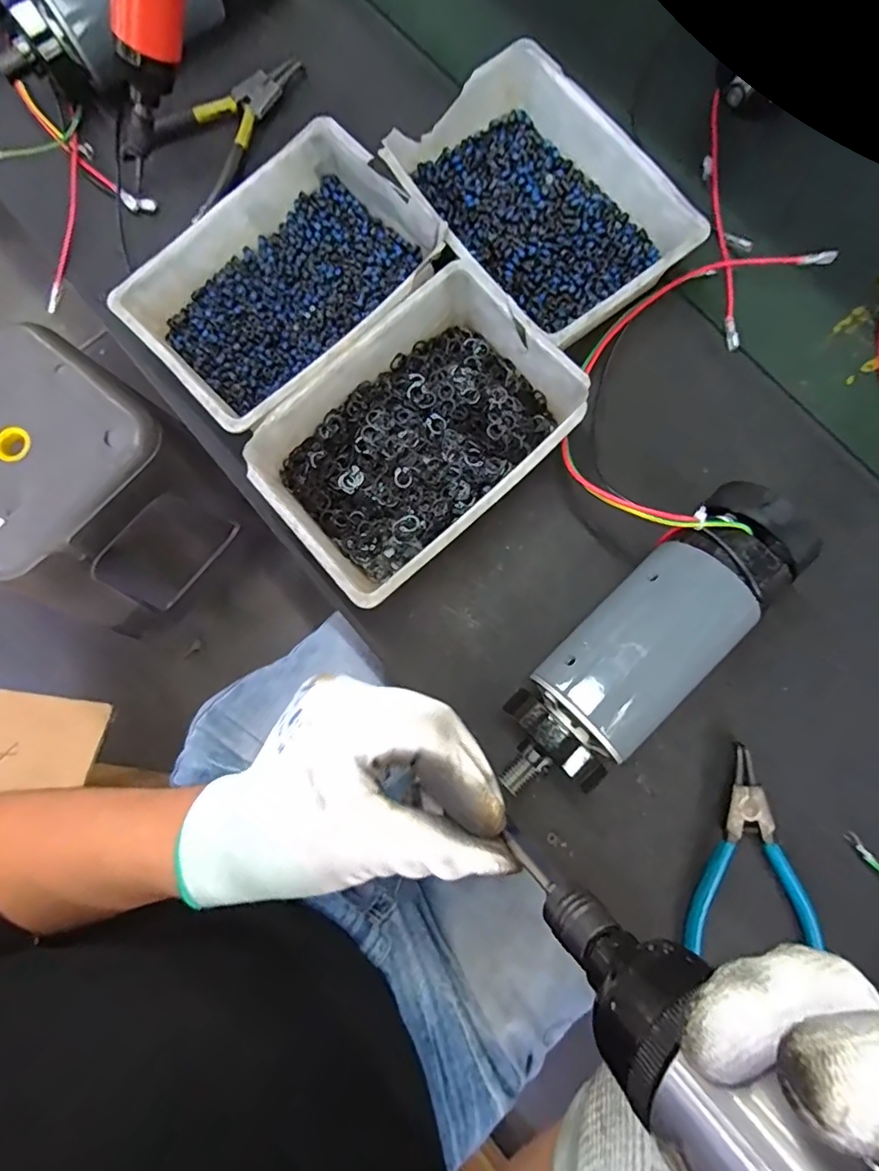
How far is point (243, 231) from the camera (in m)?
0.369
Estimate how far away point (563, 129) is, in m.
0.378
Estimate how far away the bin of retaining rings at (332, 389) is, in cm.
37.7
